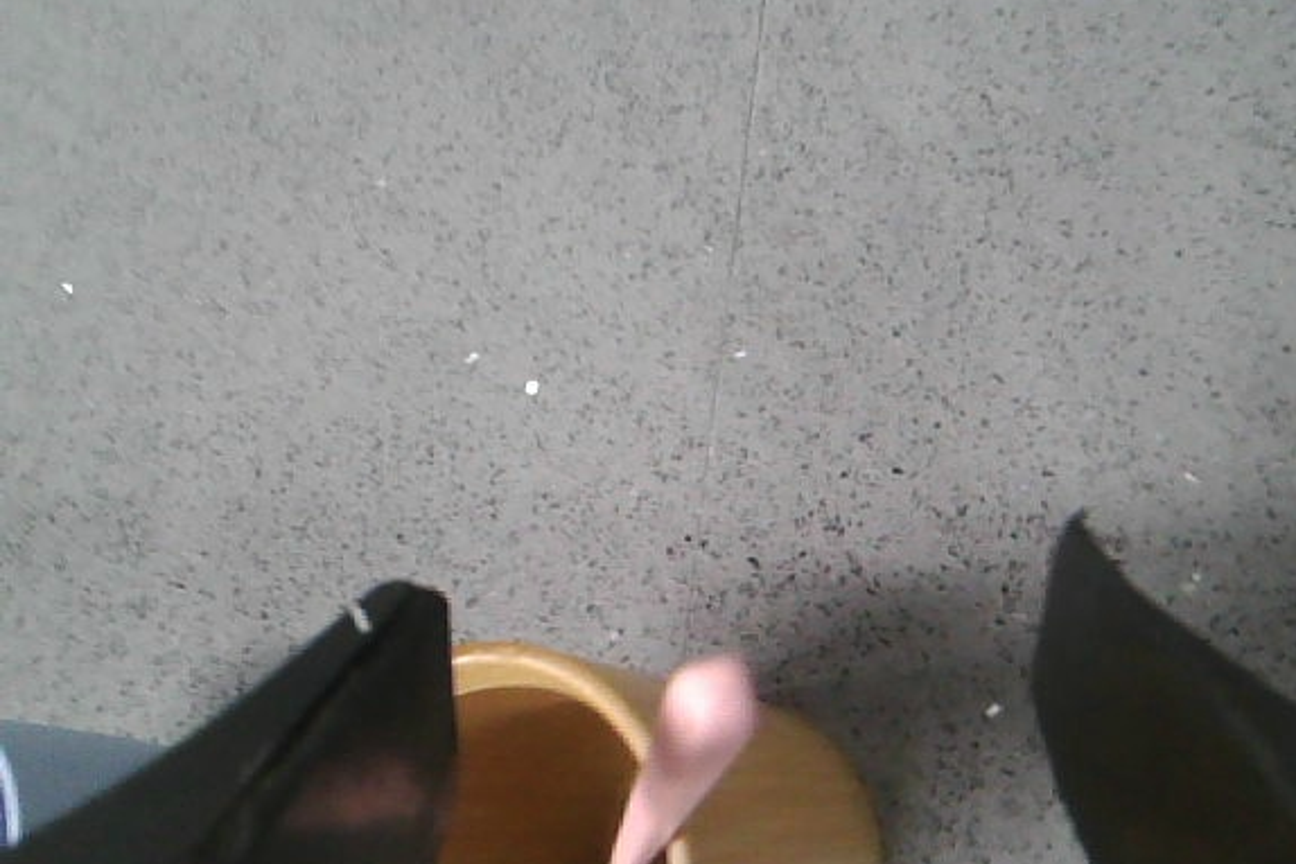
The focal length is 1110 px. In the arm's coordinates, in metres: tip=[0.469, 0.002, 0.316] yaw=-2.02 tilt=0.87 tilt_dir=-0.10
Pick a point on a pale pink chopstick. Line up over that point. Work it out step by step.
Pale pink chopstick: at (705, 729)
Where the gripper would land: (1036, 785)
Gap right in the picture ≈ -0.033 m
Gap up in the picture ≈ 0.001 m
Picture right, in the arm's axes = (cos(yaw), sin(yaw)) = (cos(-2.02), sin(-2.02)) = (-0.434, -0.901)
Picture up, in the arm's axes = (-sin(yaw), cos(yaw)) = (0.901, -0.434)
Move = gap right × picture right + gap up × picture up = -0.033 × (-0.434, -0.901) + 0.001 × (0.901, -0.434) = (0.015, 0.029) m
New position = tip + move = (0.469, 0.002) + (0.015, 0.029) = (0.484, 0.031) m
Distance to move = √(0.015² + 0.029²) = 0.033 m
Lined up before moving (within 0.02 m)? 0.033 ≥ 0.02, so no
